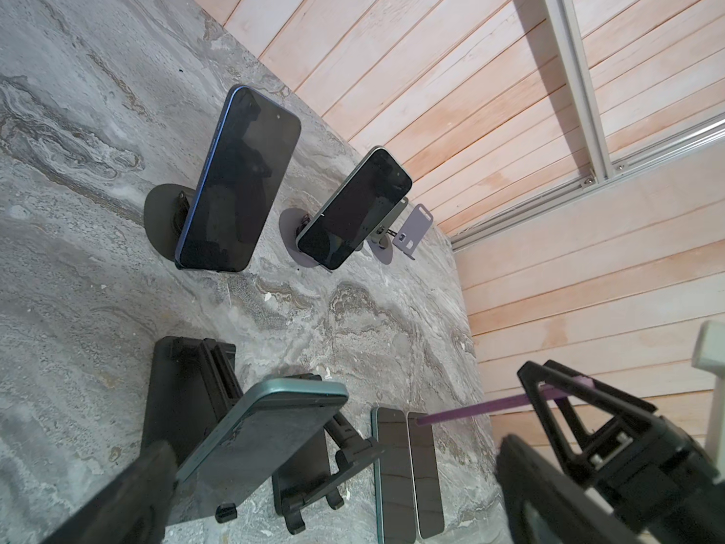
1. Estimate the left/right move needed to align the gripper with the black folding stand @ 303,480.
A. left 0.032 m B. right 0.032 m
A.
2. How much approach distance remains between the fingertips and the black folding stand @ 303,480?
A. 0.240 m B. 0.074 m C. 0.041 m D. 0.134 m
D.
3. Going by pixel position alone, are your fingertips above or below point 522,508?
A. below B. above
B.
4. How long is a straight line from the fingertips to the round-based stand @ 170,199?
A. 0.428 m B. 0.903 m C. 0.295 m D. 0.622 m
C.
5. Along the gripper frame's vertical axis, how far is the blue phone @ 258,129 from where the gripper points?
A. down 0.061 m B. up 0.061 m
B.
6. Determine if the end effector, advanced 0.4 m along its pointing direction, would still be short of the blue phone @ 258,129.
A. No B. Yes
A.
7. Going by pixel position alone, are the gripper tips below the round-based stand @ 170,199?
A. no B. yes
B.
